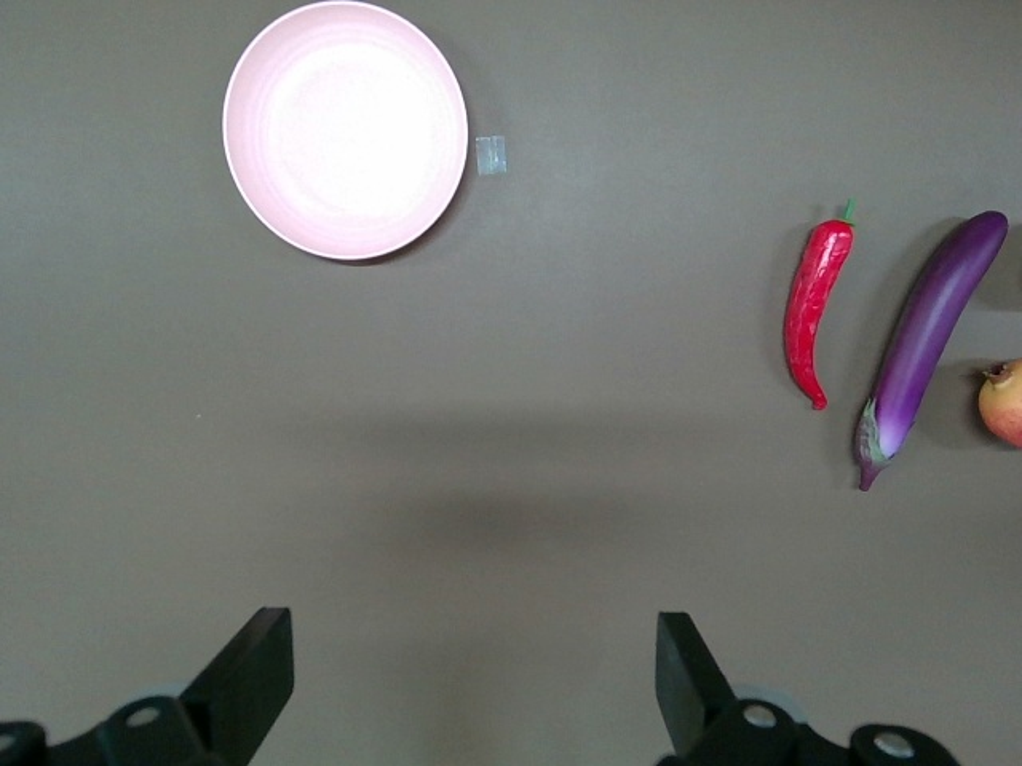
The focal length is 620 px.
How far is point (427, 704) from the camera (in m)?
0.59
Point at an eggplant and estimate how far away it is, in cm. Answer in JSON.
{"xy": [926, 343], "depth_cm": 49.9}
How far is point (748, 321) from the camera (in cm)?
53.2
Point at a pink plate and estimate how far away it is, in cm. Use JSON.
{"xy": [345, 128], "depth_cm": 50.3}
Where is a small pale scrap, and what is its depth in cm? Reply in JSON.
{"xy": [492, 157], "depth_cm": 51.3}
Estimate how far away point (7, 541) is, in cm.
57.0
